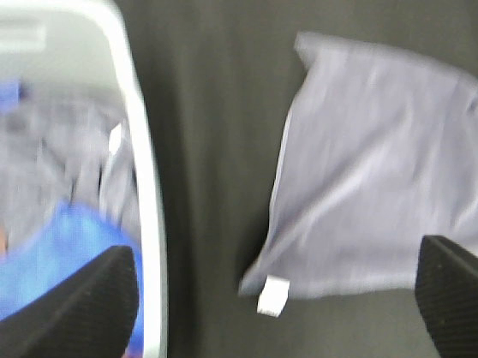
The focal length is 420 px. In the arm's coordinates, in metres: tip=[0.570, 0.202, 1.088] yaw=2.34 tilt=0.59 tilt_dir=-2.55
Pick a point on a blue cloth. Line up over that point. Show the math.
Blue cloth: at (77, 234)
Going straight down, the gripper lands at: (227, 257)
Gap right in the image ≈ -0.140 m
Gap up in the image ≈ 0.020 m
Image right, in the arm's axes = (cos(yaw), sin(yaw)) = (cos(2.34), sin(2.34)) = (-0.696, 0.718)
Image up, in the arm's axes = (-sin(yaw), cos(yaw)) = (-0.718, -0.696)
Move = gap right × image right + gap up × image up = -0.140 × (-0.696, 0.718) + 0.020 × (-0.718, -0.696) = (0.083, -0.114) m
Goal = tip + move = (0.570, 0.202) + (0.083, -0.114) = (0.653, 0.088) m
Distance to move = √(0.083² + (-0.114)²) = 0.141 m
Lined up already (within 0.02 m)? 0.141 ≥ 0.02, so no
